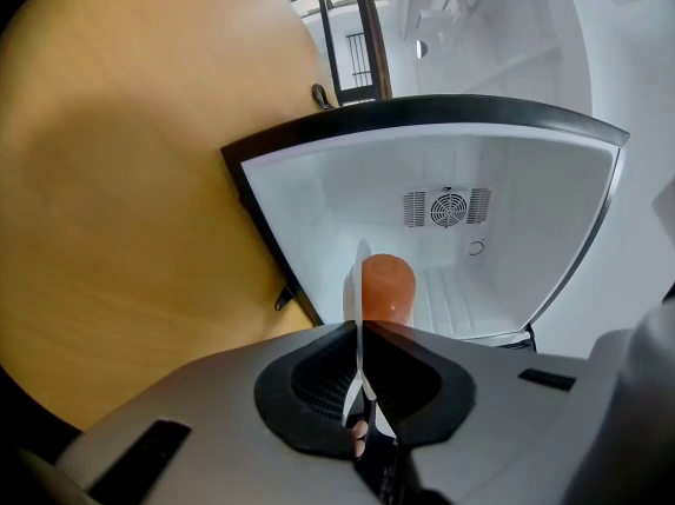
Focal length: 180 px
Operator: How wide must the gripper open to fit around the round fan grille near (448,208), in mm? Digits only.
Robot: 83
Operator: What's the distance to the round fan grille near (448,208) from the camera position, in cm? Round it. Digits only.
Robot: 37
